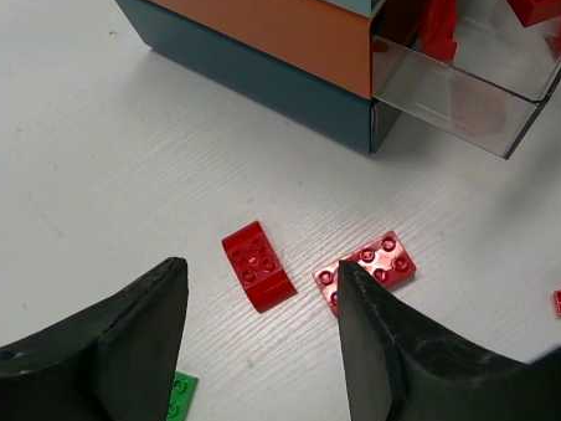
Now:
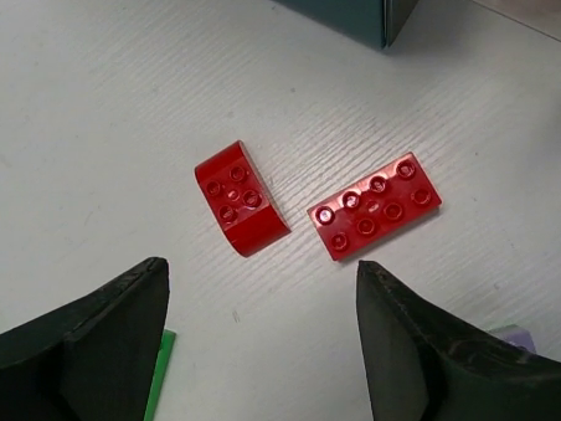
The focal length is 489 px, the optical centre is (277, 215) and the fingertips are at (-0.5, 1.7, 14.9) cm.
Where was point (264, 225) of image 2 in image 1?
[277, 286]
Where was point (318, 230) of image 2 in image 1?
[320, 289]
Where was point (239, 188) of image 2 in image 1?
[258, 256]
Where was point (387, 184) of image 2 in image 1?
[374, 254]
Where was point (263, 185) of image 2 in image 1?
[276, 256]
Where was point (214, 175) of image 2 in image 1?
[238, 245]
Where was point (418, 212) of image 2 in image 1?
[399, 277]
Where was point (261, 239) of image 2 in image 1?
[273, 297]
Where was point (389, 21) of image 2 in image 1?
[374, 136]
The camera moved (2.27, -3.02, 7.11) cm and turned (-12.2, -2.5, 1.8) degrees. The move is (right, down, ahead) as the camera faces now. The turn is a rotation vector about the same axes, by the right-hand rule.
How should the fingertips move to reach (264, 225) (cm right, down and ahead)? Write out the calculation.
Match in image 1: (277, 286)
Lens distortion: small
Corrected for the turn = (277, 286) rotated by (12.2, 2.5, -1.8) degrees = (299, 181)
Parallax in y = 181 - 225 = -44 px
Pixels from centre = 181 - 215 = -34 px
Depth = (focal length * move down - pixels from centre * move ahead) / parallax = (489 * (-3.02) - (-34) * 7.11) / (-44) = (-1476.78 - (-241.74)) / (-44) = -1235.04 / (-44) = 28.1 cm
Right of the camera = (x - centre x) * depth / focal length = (264 - 277) * 28.1 / 489 = -0.7 cm
Down from the camera = (y - centre y) * depth / focal length = (225 - 215) * 28.1 / 489 = 0.6 cm
Offset = (right, down, depth) - fingertips = (-0.7, 0.6, 28.1) - (-0.5, 1.7, 14.9) = (-0.2, -1.1, 13.2) cm
Between the fingers? no
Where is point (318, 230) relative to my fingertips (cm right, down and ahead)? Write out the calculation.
Match in image 1: (320, 289)
Lens distortion: small
Corrected for the turn = (320, 289) rotated by (12.2, 2.5, -1.8) degrees = (342, 183)
Parallax in y = 183 - 230 = -47 px
Pixels from centre = 183 - 215 = -32 px
Depth = (focal length * move down - pixels from centre * move ahead) / parallax = (489 * (-3.02) - (-32) * 7.11) / (-47) = (-1476.78 - (-227.52)) / (-47) = -1249.26 / (-47) = 26.6 cm
Right of the camera = (x - centre x) * depth / focal length = (318 - 277) * 26.6 / 489 = 2.2 cm
Down from the camera = (y - centre y) * depth / focal length = (230 - 215) * 26.6 / 489 = 0.8 cm
Offset = (right, down, depth) - fingertips = (2.2, 0.8, 26.6) - (-0.5, 1.7, 14.9) = (2.7, -0.9, 11.7) cm
Between the fingers? no
